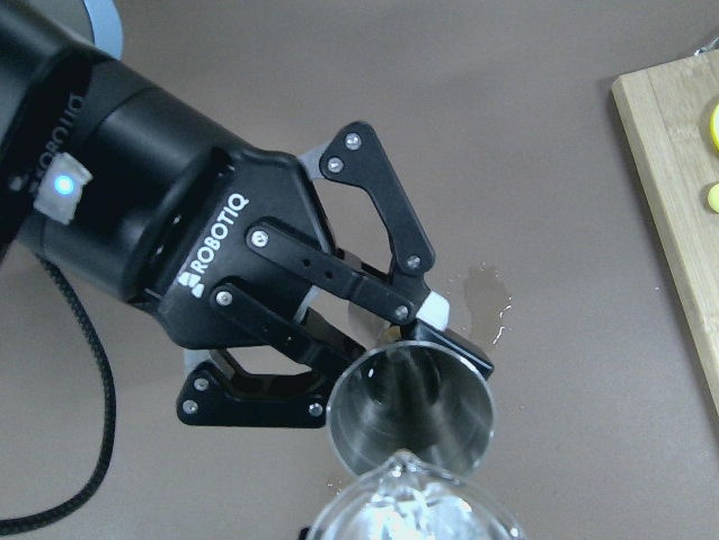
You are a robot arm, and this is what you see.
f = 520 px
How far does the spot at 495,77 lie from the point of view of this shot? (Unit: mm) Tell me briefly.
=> From the lens, the spot at 495,77 is about 397 mm away.
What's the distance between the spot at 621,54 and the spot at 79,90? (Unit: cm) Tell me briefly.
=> Straight-line distance, the spot at 621,54 to the spot at 79,90: 38.0 cm.
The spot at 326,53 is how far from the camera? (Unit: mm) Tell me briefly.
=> The depth of the spot at 326,53 is 408 mm.
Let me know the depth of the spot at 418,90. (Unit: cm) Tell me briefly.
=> Along the camera's viewing axis, the spot at 418,90 is 40.0 cm out.
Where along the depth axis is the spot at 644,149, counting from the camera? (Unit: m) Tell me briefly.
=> The camera is separated from the spot at 644,149 by 0.367 m.
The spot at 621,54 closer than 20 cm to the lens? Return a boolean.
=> false
